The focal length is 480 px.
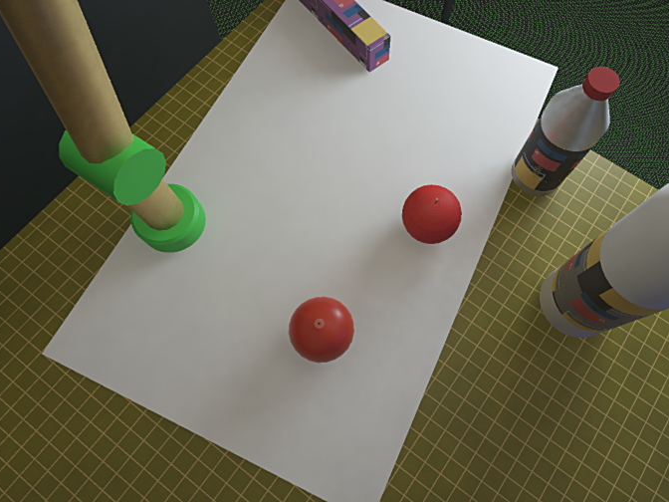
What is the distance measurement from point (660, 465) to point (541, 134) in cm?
38.3

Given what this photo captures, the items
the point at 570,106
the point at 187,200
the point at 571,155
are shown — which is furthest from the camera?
the point at 187,200

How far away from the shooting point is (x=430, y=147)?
63.9cm

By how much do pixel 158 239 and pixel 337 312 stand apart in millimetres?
228

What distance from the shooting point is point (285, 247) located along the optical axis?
1.975 ft

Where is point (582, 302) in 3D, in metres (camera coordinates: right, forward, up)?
(0.249, 0.466, -0.051)

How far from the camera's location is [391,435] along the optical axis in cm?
52.4

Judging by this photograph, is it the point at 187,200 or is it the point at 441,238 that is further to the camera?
the point at 187,200

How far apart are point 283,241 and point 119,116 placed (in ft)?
0.787

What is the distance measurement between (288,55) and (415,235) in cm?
33.5

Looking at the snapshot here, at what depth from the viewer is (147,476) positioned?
52.6cm

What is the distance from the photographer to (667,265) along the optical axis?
13.27 inches

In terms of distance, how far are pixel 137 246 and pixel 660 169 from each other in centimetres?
166.0

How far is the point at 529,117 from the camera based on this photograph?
648 mm

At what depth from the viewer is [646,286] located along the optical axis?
371mm

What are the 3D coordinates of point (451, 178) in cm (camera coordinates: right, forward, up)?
(15.3, 62.2, 9.4)

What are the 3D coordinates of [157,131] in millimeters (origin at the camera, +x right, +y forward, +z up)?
(-233, 665, 158)

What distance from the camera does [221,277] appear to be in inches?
23.36

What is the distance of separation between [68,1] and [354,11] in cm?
42.1

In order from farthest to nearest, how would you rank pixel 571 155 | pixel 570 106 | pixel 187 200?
pixel 187 200, pixel 571 155, pixel 570 106

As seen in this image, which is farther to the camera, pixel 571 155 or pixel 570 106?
pixel 571 155

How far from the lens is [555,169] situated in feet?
1.782
